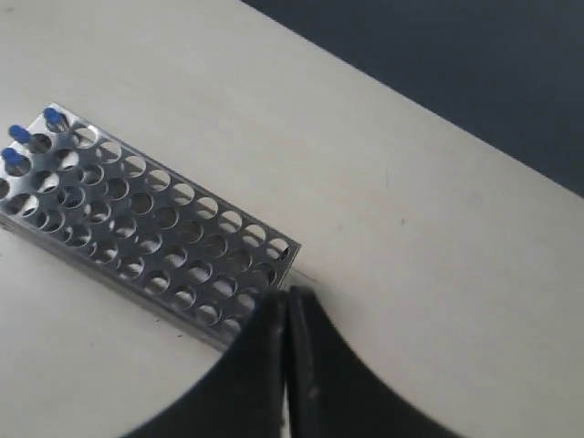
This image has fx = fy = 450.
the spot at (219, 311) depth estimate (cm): 38.9
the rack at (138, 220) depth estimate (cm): 40.3
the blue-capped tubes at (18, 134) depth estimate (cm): 37.0
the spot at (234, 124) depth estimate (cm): 56.3
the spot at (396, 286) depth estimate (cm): 52.9
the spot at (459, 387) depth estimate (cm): 50.1
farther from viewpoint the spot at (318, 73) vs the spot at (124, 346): spot at (318, 73)
